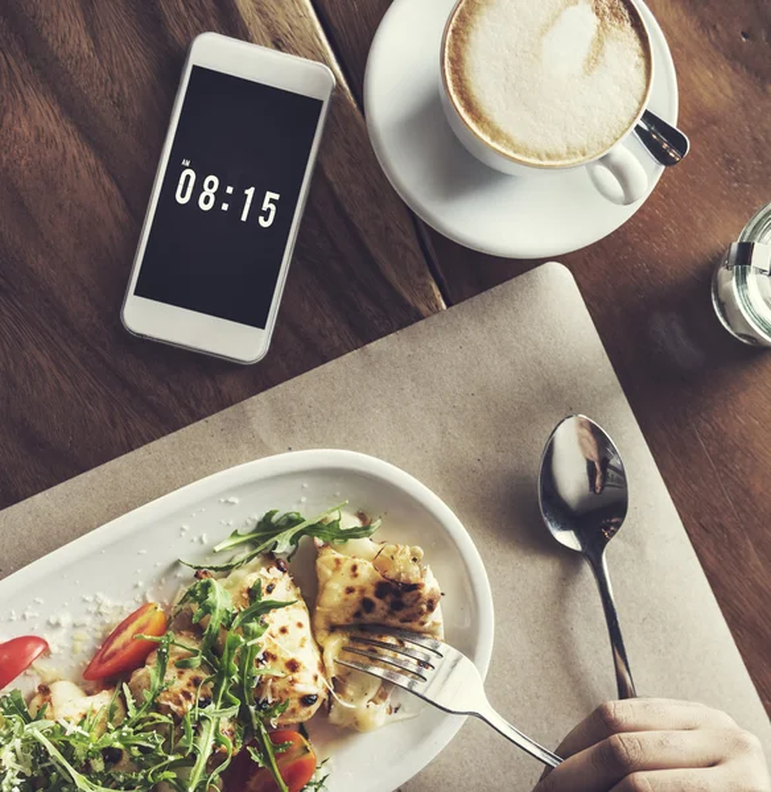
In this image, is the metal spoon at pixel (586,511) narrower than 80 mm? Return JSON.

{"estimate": true}

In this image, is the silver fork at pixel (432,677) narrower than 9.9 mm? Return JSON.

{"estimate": false}

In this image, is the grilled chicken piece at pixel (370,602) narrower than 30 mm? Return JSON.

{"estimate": false}

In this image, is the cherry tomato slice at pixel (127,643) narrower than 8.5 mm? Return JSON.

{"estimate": false}

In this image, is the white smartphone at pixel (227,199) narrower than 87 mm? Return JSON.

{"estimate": true}

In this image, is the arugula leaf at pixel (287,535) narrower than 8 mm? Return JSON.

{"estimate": false}

